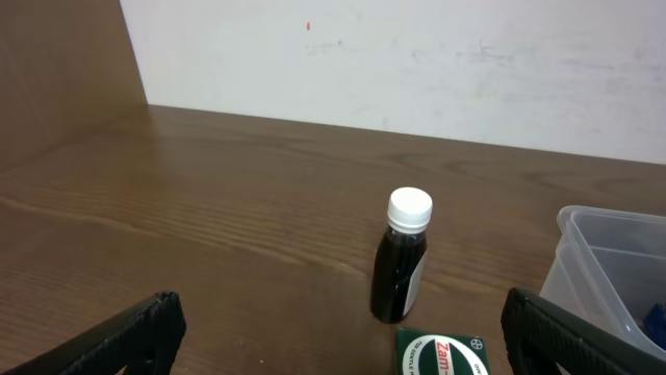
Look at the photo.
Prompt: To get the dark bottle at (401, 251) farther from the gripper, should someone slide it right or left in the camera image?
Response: right

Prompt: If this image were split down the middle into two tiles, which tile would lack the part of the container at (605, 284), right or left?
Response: left

